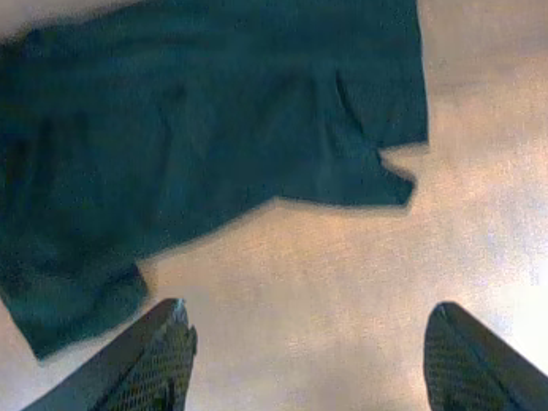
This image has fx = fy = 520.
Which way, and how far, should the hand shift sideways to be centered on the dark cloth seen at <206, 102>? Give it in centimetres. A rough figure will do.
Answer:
Looks like 10 centimetres left.
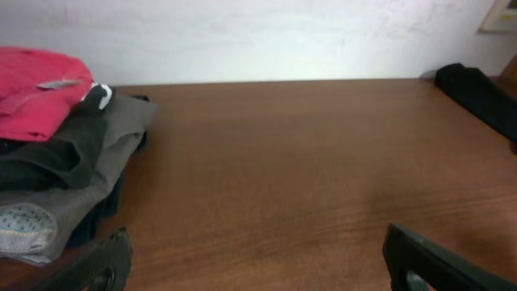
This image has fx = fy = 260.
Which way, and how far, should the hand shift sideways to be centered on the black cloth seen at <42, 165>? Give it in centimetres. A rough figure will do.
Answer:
Looks like 19 centimetres left.
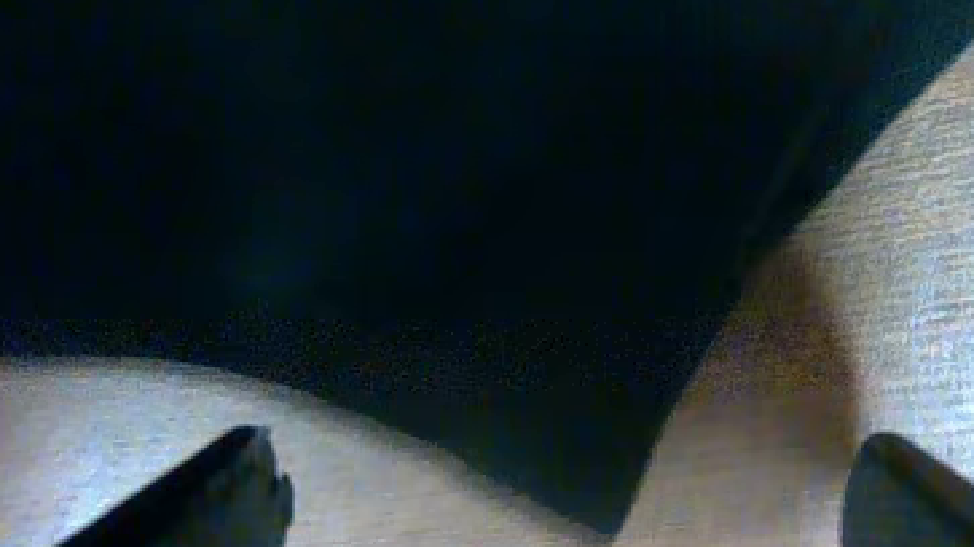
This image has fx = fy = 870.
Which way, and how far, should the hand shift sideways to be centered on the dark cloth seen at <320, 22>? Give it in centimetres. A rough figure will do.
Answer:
Looks like 3 centimetres left.
